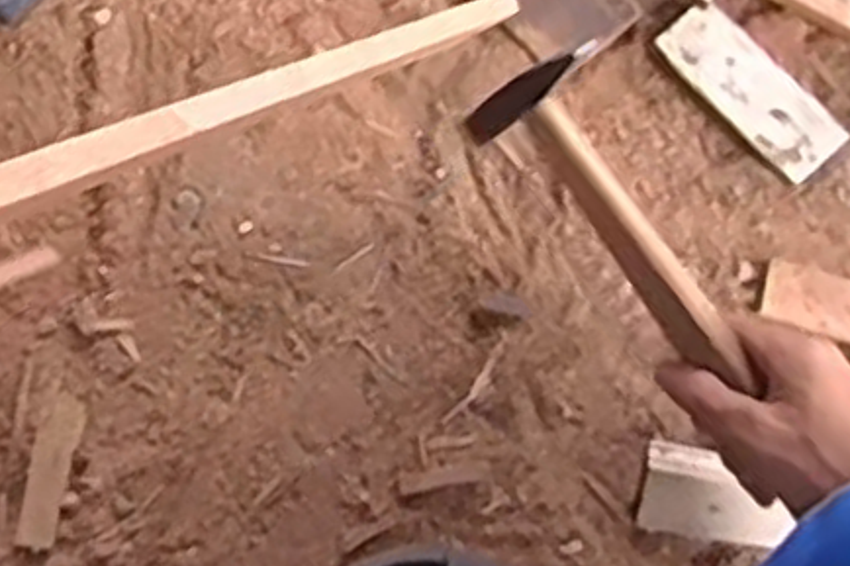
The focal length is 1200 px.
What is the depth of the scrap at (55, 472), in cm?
64.8
